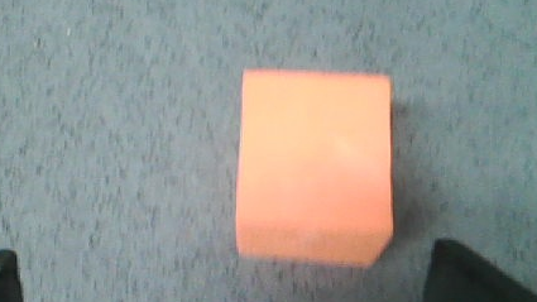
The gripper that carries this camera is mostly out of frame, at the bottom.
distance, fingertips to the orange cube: 12 cm
